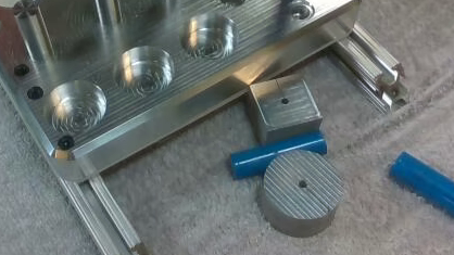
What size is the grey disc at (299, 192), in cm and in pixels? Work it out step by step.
Physical size ≈ 5.5 cm
Opposite edges: (282, 231), (318, 154)
Size in the image = √((318 − 282)² + (231 − 154)²) = 85 px
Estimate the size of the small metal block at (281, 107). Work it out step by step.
Physical size ≈ 4.6 cm
Opposite edges: (249, 117), (313, 99)
Size in the image = √((313 − 249)² + (117 − 99)²) = 66 px
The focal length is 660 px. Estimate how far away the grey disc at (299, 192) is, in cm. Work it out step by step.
Distance = focal length × physical size ÷ size in the image = 660 × 5.5 ÷ 85 = 42.7 cm
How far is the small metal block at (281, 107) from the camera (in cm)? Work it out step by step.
Distance = focal length × physical size ÷ size in the image = 660 × 4.6 ÷ 66 = 46.0 cm
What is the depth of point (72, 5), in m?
0.475
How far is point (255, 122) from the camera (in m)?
0.465
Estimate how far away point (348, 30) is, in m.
0.482
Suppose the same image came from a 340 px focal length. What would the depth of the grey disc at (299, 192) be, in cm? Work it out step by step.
Distance = focal length × physical size ÷ size in the image = 340 × 5.5 ÷ 85 = 22.0 cm
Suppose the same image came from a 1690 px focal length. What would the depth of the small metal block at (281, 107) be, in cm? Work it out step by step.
Distance = focal length × physical size ÷ size in the image = 1690 × 4.6 ÷ 66 = 117.8 cm
